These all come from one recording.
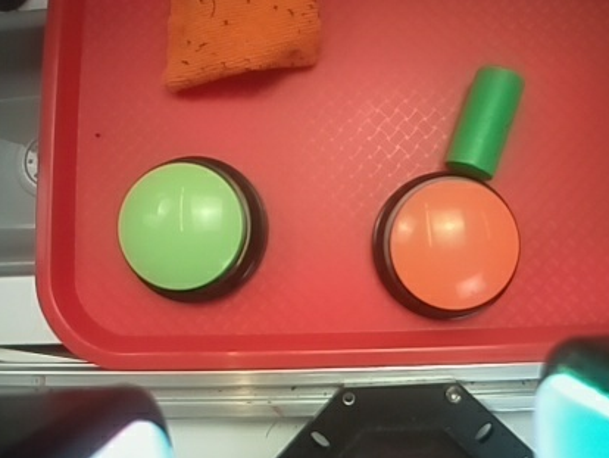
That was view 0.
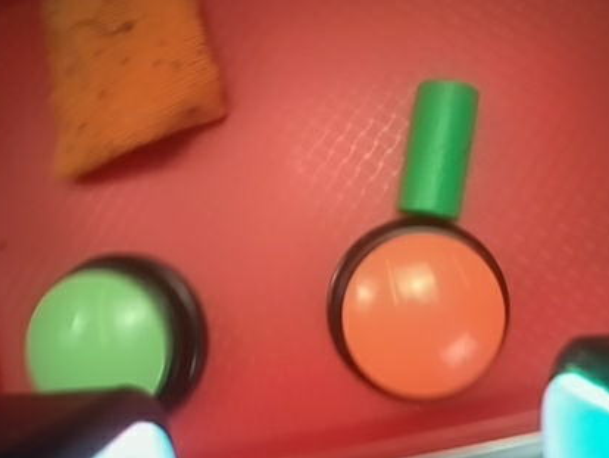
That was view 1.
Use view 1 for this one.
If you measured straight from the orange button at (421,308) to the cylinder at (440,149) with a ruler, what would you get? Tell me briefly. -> It's about 72 mm.
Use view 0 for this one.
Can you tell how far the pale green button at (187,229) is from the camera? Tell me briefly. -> Maybe 267 mm.
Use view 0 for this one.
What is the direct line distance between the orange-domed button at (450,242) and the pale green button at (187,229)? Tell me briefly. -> Roughly 146 mm in a straight line.
